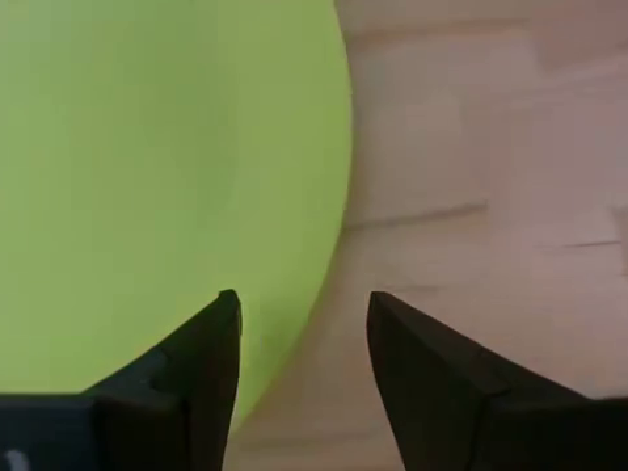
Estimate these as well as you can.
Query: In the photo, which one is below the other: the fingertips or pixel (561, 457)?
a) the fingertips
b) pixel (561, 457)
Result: b
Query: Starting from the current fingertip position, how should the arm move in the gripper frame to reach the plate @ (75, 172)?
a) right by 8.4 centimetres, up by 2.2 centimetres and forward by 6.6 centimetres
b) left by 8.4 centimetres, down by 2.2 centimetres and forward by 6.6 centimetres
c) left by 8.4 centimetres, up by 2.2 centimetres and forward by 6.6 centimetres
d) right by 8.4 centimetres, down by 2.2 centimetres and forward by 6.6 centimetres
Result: c
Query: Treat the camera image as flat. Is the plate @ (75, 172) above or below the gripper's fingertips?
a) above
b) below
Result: a
